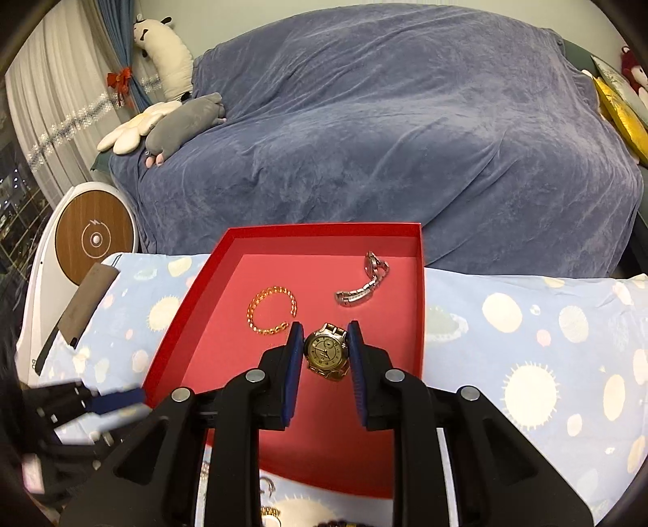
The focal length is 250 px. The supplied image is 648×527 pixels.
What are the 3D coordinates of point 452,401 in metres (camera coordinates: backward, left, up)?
(-0.067, -0.044, -0.047)

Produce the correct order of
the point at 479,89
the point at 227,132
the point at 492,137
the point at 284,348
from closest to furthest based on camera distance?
the point at 284,348
the point at 492,137
the point at 479,89
the point at 227,132

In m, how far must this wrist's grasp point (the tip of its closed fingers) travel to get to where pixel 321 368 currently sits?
0.02

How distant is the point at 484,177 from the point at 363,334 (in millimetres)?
550

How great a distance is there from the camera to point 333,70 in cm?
75.9

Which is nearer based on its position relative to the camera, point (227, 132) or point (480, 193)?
point (480, 193)

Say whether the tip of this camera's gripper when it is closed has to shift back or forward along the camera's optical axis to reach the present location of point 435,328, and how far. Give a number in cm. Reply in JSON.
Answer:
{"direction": "forward", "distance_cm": 8.5}

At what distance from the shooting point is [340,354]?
0.12m

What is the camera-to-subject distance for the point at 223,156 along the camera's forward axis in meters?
0.72

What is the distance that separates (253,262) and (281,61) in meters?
1.05

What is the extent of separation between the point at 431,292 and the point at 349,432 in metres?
0.16

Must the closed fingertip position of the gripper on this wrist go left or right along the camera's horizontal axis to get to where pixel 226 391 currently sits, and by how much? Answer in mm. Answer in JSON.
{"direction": "left", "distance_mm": 33}

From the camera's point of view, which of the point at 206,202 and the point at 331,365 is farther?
the point at 206,202

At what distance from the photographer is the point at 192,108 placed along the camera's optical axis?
0.87 meters

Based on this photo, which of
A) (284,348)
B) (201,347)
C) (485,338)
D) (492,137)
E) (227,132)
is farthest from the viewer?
(227,132)

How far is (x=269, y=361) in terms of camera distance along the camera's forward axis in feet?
0.30

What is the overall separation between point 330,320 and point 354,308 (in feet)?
0.09

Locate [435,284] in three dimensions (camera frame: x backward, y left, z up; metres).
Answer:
(-0.246, -0.117, -0.022)

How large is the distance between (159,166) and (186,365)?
0.98m

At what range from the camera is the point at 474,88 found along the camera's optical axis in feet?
2.02

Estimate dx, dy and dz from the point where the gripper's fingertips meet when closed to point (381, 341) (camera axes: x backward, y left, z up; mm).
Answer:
(-88, -51, -35)

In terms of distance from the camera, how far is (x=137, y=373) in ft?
0.78

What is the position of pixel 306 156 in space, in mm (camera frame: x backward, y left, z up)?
(-635, 48, 290)

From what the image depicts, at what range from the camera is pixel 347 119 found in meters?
0.63

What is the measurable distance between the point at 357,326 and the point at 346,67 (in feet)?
3.29

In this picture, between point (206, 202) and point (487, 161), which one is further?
point (206, 202)

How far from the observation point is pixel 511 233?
0.54m
